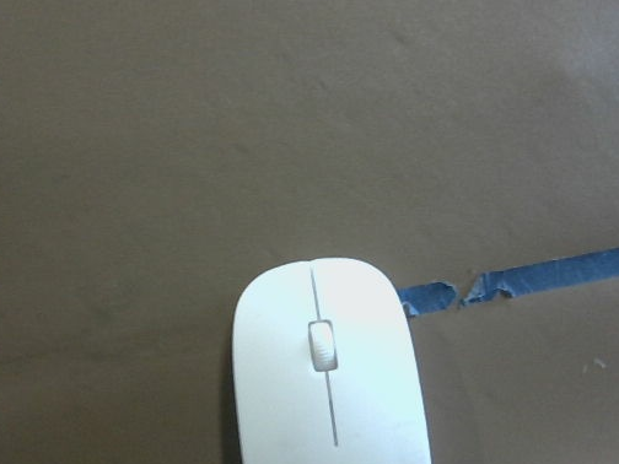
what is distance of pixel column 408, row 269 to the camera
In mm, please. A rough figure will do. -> About 200 millimeters.
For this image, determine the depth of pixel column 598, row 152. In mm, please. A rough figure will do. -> About 206 millimeters.
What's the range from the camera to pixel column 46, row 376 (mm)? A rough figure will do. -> I'd estimate 191 millimeters.
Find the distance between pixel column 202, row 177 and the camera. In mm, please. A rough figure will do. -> Maybe 198 millimeters.
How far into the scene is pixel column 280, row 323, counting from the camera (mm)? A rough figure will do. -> Roughly 177 millimeters.
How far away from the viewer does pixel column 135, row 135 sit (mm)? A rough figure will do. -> About 198 millimeters from the camera.
